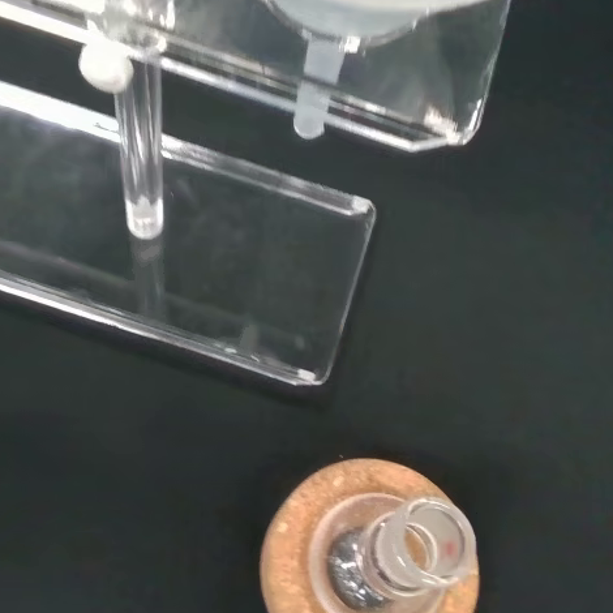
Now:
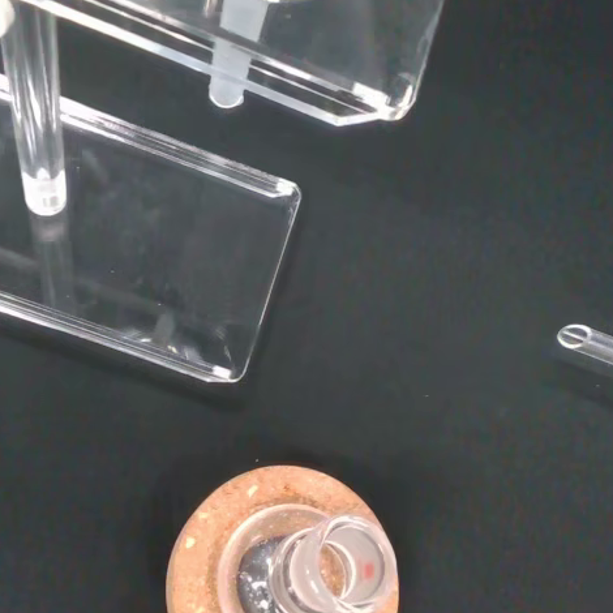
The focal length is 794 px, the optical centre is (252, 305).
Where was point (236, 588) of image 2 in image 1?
[327, 571]
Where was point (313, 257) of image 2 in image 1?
[388, 268]
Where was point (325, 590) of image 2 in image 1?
[412, 564]
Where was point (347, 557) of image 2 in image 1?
[429, 537]
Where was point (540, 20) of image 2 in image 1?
[602, 35]
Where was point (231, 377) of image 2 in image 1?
[315, 380]
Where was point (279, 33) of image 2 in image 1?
[355, 75]
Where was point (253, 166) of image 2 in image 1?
[330, 186]
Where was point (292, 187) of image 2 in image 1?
[368, 204]
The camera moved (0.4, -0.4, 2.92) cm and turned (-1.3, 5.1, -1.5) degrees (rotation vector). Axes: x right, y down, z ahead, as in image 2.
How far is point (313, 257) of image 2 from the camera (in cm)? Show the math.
In image 1: (388, 268)
Lens distortion: small
With the camera's turn undone = (388, 268) rotated by (1.3, -5.1, 1.5) degrees = (317, 253)
Disparity in x = 317 − 313 = 4 px, too small to triangulate
Depth by eye ≈ 34.5 cm
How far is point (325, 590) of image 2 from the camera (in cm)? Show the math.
In image 1: (412, 564)
Lens distortion: small
With the camera's turn undone = (412, 564) rotated by (1.3, -5.1, 1.5) degrees = (332, 544)
Disparity in y = 544 − 590 = -46 px
Pixels from centre = 544 − 305 = 239 px
Depth = (focal length × move down − pixels from centre × move ahead) ÷ disparity = (794 × (-0.4) − 239 × 2.92) ÷ (-46) = (-317.6 − 697.88) ÷ (-46) = -1015.48 ÷ (-46) = 22.1 cm
